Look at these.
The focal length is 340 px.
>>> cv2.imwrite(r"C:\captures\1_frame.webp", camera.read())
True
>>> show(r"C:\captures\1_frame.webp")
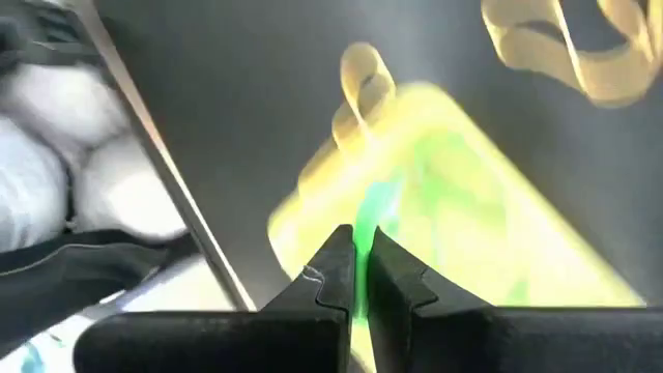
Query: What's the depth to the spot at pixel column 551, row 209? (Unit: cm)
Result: ~19.3 cm
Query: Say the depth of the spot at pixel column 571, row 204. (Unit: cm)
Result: ~18.8 cm
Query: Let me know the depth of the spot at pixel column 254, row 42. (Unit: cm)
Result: ~23.6 cm
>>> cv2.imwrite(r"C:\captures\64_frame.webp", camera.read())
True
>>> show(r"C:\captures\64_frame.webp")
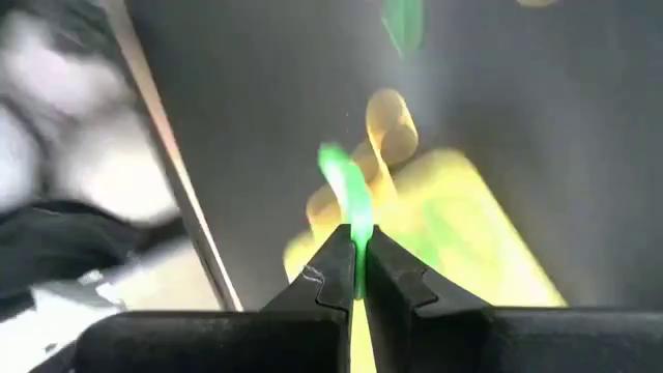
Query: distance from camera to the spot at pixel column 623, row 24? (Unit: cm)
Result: ~17.5 cm
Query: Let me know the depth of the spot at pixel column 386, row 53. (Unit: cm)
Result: ~22.1 cm
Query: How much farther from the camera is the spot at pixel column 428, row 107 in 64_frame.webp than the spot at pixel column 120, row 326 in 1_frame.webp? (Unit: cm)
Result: 18.5 cm
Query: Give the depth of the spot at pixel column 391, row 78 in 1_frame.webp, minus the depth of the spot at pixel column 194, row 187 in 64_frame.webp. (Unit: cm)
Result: -10.2 cm
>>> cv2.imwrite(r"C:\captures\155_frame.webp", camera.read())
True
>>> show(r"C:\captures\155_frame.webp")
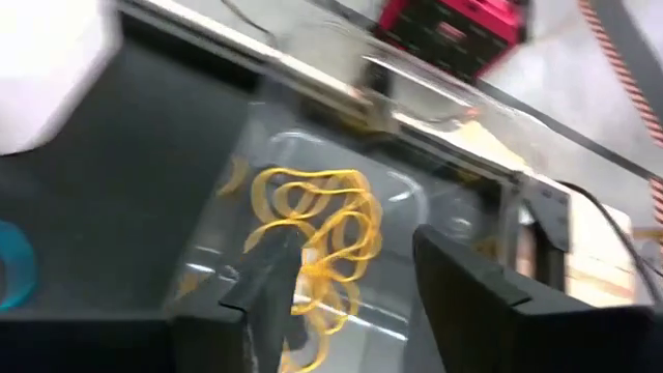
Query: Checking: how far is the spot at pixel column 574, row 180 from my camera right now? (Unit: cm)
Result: ~160.7 cm
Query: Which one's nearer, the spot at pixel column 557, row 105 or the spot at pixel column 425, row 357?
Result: the spot at pixel column 425, row 357
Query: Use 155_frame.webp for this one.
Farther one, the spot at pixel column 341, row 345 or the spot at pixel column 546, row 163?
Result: the spot at pixel column 546, row 163
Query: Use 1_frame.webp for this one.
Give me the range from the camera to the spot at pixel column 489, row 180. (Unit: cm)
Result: ~20.1 cm
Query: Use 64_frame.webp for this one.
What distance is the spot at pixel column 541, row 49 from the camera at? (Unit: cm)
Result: ~19.0 cm
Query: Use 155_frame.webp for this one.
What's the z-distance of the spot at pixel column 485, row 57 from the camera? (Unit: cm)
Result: ~135.2 cm
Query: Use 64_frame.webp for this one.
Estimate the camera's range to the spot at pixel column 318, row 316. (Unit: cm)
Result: ~3.5 cm
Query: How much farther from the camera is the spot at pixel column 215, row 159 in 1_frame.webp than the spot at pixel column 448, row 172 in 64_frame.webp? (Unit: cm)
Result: 5.7 cm
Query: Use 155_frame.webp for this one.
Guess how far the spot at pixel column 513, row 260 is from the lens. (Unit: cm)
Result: ~28.4 cm
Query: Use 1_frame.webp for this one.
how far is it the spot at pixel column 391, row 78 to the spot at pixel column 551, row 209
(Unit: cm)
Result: ~12.1 cm
